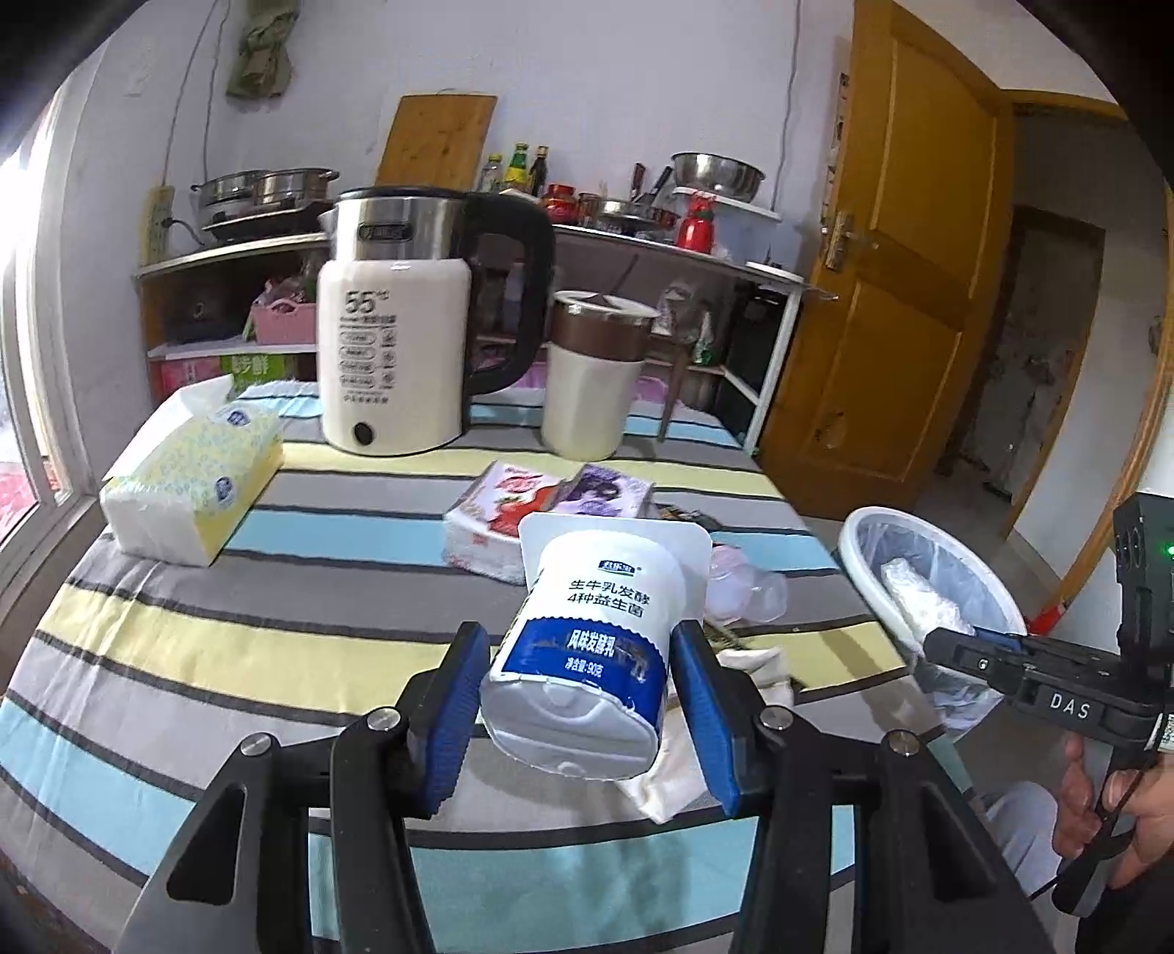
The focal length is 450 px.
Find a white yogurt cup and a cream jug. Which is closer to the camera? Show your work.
White yogurt cup: pixel (588, 646), depth ≈ 10.1 cm
Cream jug: pixel (595, 382), depth ≈ 35.1 cm
Compare the depths: 10.1 < 35.1
Closer: white yogurt cup
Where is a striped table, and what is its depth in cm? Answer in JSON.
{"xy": [221, 646], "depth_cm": 17.1}
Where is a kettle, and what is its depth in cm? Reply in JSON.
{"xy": [397, 346], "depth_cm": 30.4}
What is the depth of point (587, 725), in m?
0.10
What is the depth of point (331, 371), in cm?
31.3
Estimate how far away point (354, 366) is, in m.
0.30
